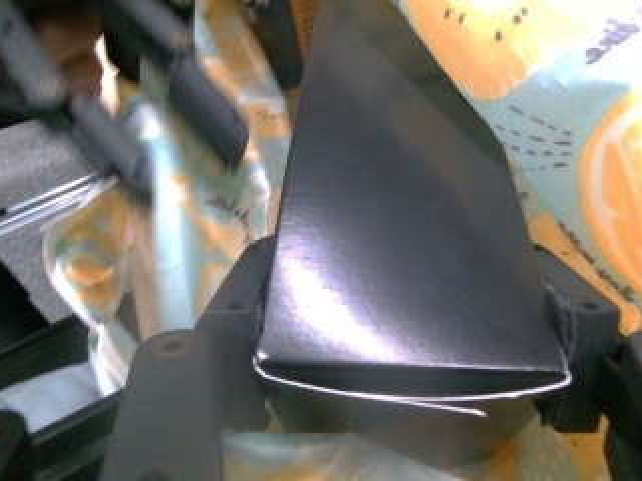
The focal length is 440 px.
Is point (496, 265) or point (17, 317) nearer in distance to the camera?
point (496, 265)

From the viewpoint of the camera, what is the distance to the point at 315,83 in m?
0.127

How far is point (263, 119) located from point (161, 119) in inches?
2.22

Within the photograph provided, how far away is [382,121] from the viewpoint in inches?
4.36

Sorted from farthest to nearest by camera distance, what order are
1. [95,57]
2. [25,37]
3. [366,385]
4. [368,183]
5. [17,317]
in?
[17,317], [95,57], [25,37], [368,183], [366,385]

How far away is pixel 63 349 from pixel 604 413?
44.9cm

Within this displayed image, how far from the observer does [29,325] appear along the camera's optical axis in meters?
0.464

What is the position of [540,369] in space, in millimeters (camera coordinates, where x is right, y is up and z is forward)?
(35, -21, 68)

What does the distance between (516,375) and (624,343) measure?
19mm

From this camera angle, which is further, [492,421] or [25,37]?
[25,37]

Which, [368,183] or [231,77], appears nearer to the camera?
[368,183]

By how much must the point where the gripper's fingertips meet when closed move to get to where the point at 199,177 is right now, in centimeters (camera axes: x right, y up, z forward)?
(-6.3, 3.1, 6.0)

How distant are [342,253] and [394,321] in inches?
0.67

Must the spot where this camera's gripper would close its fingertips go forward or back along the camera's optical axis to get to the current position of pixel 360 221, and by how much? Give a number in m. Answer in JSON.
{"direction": "back", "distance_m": 0.024}

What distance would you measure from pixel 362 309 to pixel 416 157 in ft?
0.133

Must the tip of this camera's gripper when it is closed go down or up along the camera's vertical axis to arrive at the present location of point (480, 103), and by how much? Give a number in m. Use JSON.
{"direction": "up", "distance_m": 0.041}

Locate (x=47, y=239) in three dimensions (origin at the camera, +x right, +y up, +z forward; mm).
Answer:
(-125, 0, 207)

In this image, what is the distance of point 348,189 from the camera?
9.3cm

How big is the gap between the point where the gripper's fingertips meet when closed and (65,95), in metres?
0.108

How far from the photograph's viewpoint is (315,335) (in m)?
0.073

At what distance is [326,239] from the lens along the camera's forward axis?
8.6 cm

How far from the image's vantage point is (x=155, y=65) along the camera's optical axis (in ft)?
0.536

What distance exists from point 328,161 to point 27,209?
4.791 feet

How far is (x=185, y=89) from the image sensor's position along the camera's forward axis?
0.155 m

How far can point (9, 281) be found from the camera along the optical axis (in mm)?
429

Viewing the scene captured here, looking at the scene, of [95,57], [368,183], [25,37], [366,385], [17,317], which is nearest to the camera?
[366,385]

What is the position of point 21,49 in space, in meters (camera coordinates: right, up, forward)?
(-0.090, 0.058, 0.138)
